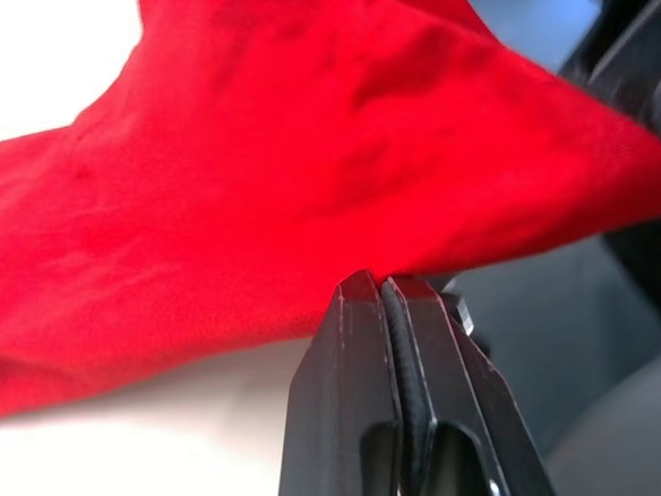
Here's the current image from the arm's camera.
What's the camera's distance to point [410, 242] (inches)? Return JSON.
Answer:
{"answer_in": 3.8}
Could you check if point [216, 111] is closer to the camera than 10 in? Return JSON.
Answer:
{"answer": true}
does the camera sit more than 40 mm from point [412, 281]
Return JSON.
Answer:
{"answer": true}
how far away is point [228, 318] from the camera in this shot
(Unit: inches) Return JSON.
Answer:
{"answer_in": 4.3}
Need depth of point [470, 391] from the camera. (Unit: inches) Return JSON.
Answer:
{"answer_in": 2.4}
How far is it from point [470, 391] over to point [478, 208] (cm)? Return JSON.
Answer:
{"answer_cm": 3.9}
